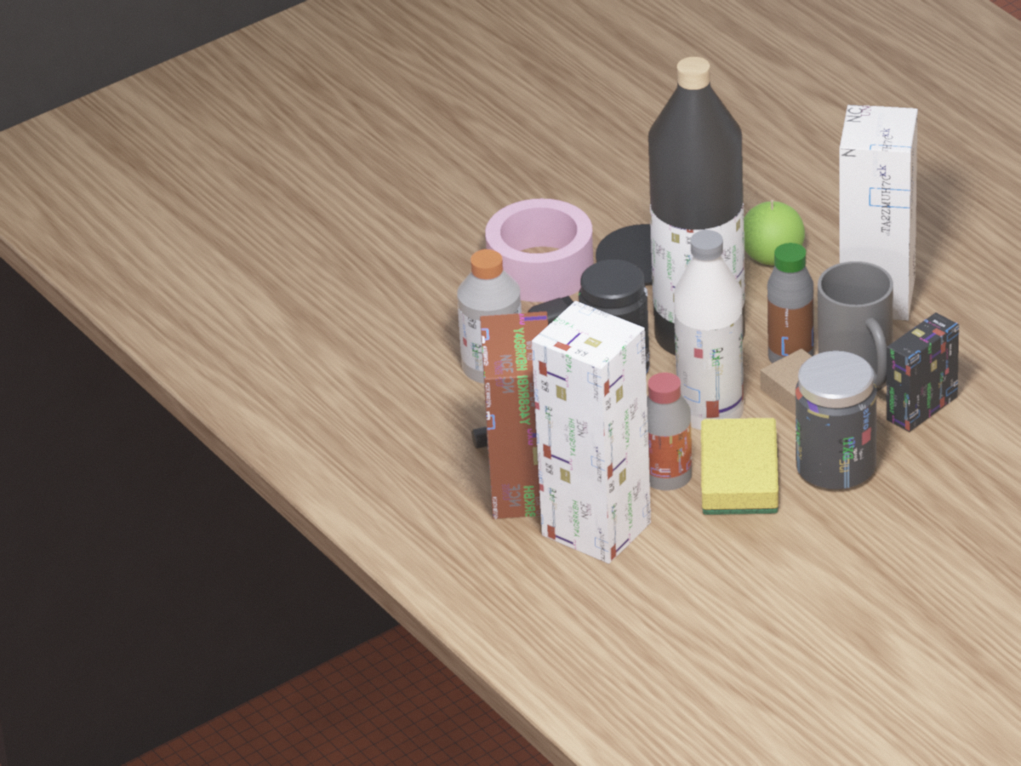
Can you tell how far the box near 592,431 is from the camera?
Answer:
4.0 metres
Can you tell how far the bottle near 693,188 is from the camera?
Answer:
4.2 metres
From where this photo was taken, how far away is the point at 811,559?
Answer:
4.1 metres
